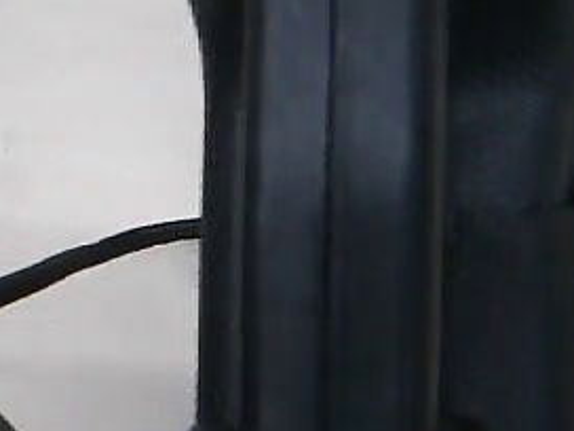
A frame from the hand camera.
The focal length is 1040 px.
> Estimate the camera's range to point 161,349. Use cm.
34 centimeters
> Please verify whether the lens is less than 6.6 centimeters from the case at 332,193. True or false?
false
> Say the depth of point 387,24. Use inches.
4 inches
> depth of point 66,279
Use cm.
36 centimeters
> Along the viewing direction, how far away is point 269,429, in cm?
10 centimeters
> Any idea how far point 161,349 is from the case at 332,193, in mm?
249 millimeters
